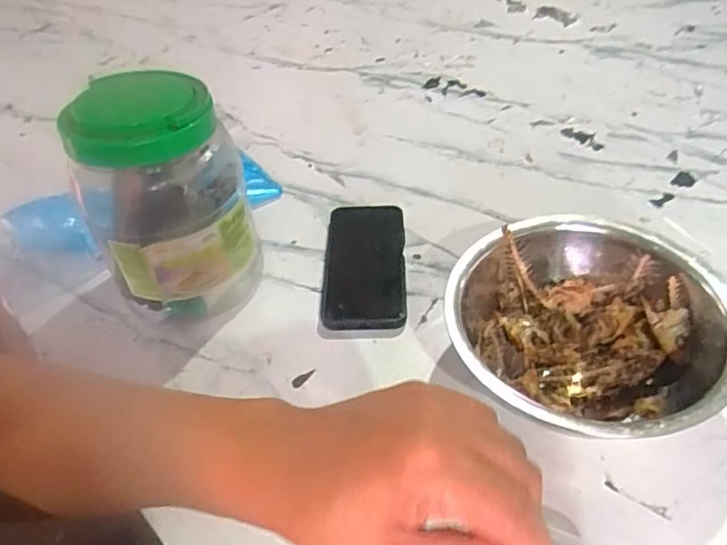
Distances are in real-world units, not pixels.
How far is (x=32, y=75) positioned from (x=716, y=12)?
1.178m

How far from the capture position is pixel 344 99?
0.850m

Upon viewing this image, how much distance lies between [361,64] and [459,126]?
9.58 inches

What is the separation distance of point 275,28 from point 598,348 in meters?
0.844

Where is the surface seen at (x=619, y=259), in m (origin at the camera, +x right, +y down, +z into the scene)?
(0.224, -0.011, 0.512)

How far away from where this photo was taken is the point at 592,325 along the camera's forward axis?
496 mm

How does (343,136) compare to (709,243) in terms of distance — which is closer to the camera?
(709,243)

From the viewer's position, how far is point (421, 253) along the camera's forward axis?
0.607 m

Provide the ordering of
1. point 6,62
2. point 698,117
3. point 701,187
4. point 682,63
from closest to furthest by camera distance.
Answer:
1. point 701,187
2. point 698,117
3. point 682,63
4. point 6,62

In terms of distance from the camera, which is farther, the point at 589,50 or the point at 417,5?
the point at 417,5

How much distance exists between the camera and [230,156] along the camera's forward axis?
50.2 centimetres

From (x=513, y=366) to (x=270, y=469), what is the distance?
28.7 cm

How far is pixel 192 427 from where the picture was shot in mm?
260

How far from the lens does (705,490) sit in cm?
41.6

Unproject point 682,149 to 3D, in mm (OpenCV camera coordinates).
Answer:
(389, -150, 714)

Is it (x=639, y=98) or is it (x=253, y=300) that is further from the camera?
(x=639, y=98)

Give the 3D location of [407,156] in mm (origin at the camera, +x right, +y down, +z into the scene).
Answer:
(56, -147, 736)

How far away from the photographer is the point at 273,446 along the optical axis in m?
0.238

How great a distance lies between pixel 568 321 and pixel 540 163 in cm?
27.8

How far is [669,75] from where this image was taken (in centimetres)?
84.7

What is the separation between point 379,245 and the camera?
1.951ft

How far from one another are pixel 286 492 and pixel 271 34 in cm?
96.7

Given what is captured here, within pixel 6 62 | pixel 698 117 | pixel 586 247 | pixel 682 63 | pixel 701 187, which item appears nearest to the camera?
pixel 586 247
